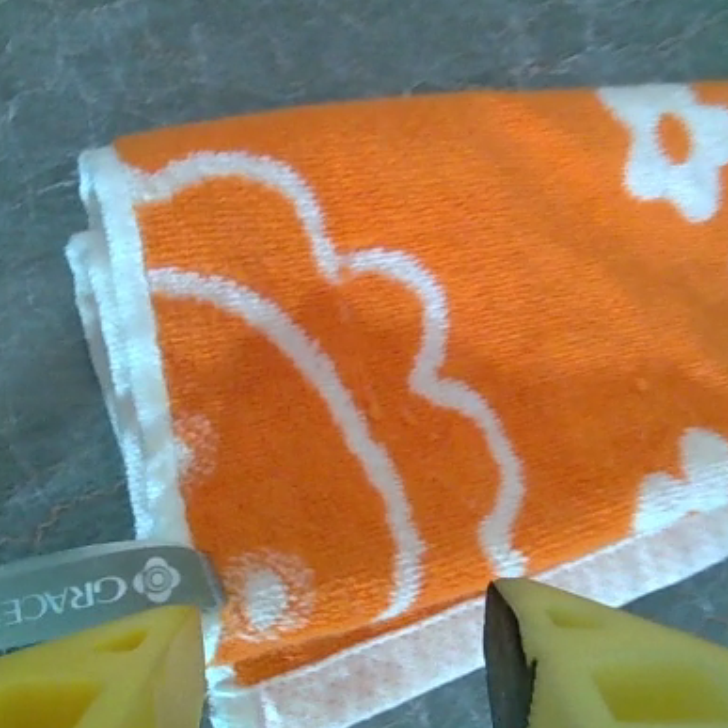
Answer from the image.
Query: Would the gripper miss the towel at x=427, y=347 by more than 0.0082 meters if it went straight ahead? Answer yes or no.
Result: Yes
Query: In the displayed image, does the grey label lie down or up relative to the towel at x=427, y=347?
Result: Down
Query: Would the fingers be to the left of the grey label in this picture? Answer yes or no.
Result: No
